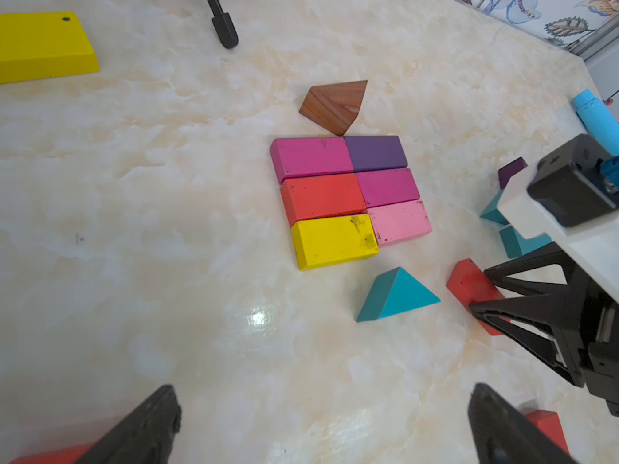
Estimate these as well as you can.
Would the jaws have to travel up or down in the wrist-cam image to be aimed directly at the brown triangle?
up
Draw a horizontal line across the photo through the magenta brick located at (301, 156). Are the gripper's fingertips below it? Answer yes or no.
yes
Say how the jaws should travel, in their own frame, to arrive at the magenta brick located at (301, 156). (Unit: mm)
left by 18 mm / up by 36 mm / forward by 158 mm
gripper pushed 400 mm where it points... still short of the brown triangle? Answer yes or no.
no
